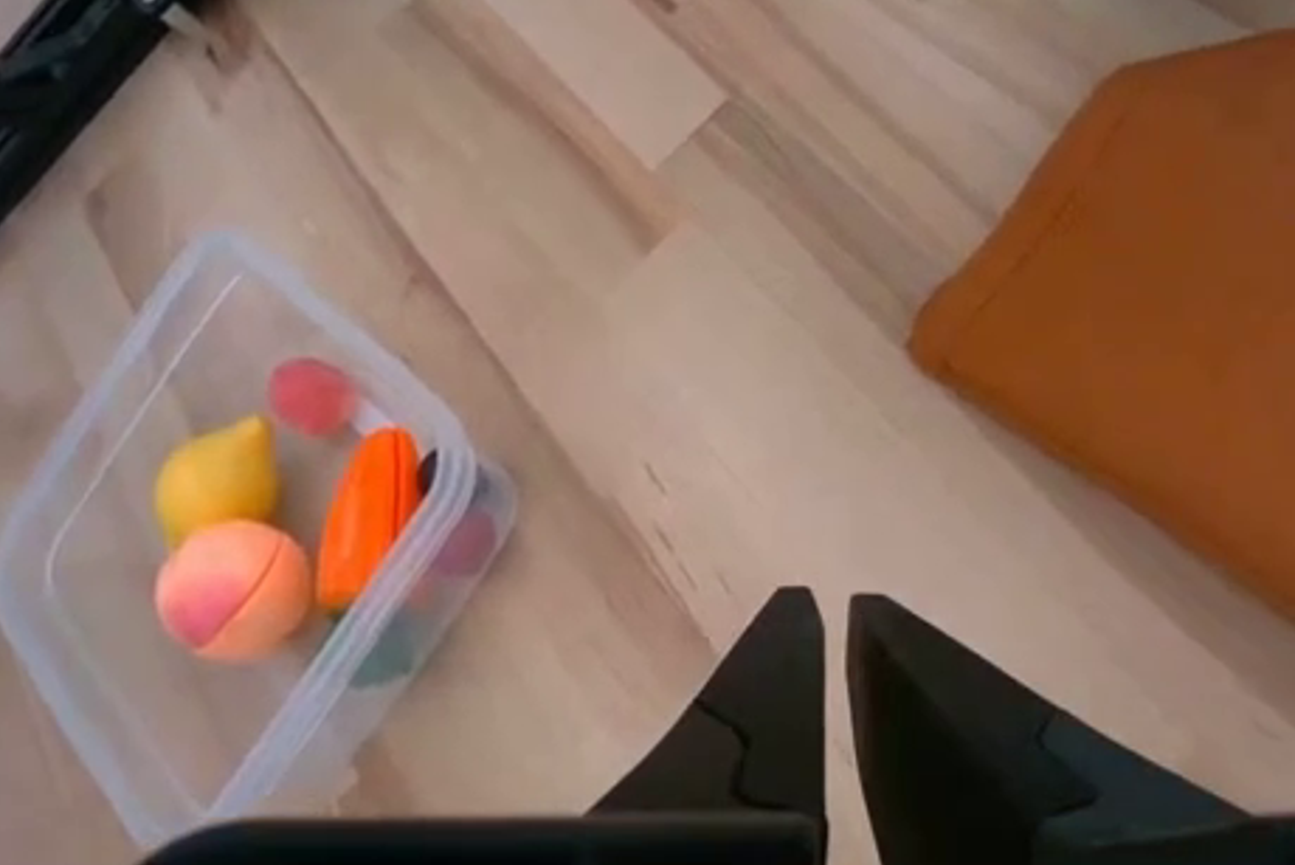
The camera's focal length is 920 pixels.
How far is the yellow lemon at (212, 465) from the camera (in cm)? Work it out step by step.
Actual size ≈ 3.6 cm
Edge pixels: (203, 434), (227, 518)
Size in pixels = √((227 - 203)² + (518 - 434)²) = 87 px
Distance = focal length × actual size / size in pixels = 920 × 3.6 / 87 = 38.1 cm
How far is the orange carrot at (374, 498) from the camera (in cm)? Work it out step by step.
Actual size ≈ 7.0 cm
Edge pixels: (324, 607), (407, 429)
Size in pixels = √((407 - 324)² + (607 - 429)²) = 196 px
Distance = focal length × actual size / size in pixels = 920 × 7.0 / 196 = 32.9 cm
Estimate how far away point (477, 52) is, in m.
0.41
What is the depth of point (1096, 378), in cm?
26.9
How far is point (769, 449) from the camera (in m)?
0.31
